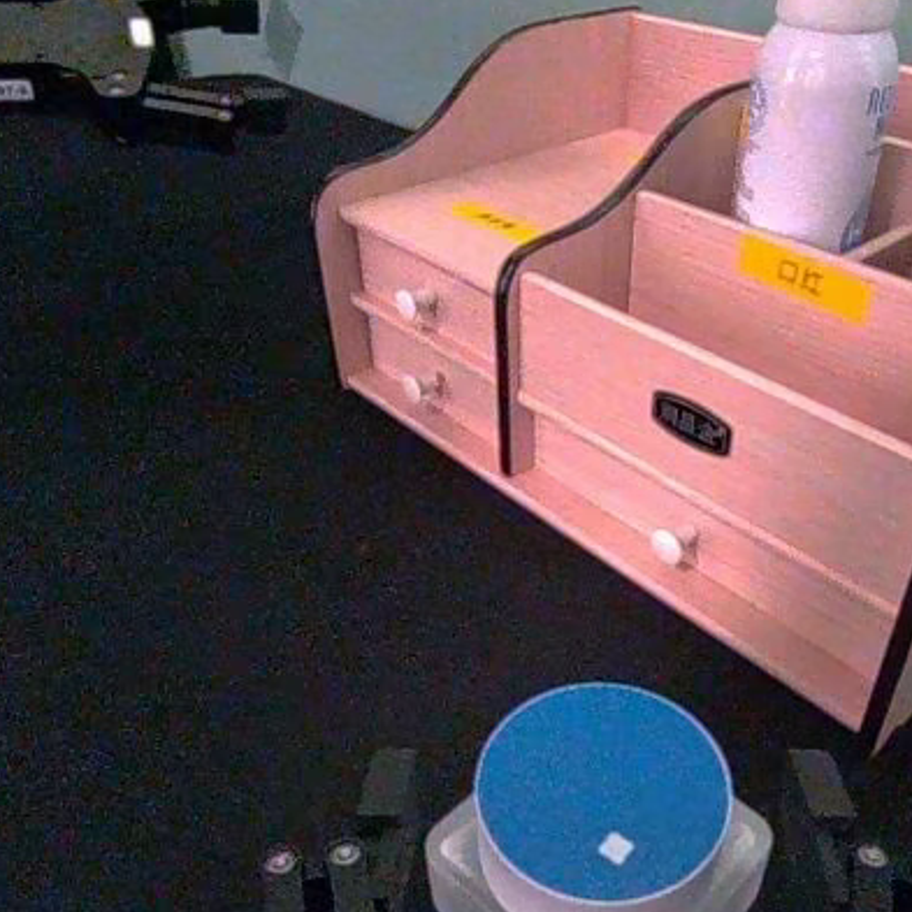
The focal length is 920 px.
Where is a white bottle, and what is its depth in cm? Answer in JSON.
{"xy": [829, 61], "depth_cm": 27.0}
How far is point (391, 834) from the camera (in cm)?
14.2
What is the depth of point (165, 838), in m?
0.245
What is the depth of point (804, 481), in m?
0.254
